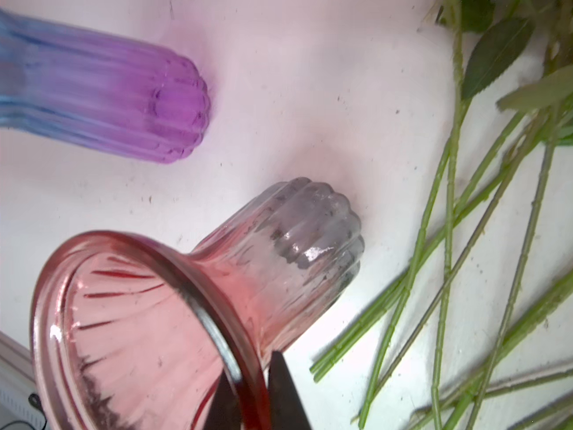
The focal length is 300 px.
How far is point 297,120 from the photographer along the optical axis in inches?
10.93

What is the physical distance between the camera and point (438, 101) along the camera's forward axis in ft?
0.809

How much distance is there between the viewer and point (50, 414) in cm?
10.7

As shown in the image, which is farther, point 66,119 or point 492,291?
point 492,291

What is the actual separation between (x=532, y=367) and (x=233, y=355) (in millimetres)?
284

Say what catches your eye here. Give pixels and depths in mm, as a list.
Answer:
- pink vase (164,348): 133 mm

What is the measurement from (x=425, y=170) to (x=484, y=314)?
0.386ft

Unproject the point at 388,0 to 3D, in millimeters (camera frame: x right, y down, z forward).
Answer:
(81, -163, 244)

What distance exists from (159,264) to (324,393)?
0.291m

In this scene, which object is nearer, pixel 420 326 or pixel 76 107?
pixel 76 107

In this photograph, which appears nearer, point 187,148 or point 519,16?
point 519,16

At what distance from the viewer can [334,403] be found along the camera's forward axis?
1.023ft

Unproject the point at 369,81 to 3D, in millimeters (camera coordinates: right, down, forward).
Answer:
(68, -106, 257)

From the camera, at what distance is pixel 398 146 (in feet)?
0.851

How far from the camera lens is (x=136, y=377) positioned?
12.5cm

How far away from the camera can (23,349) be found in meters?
0.452

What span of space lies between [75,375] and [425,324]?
26.1cm

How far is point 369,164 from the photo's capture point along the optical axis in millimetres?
267
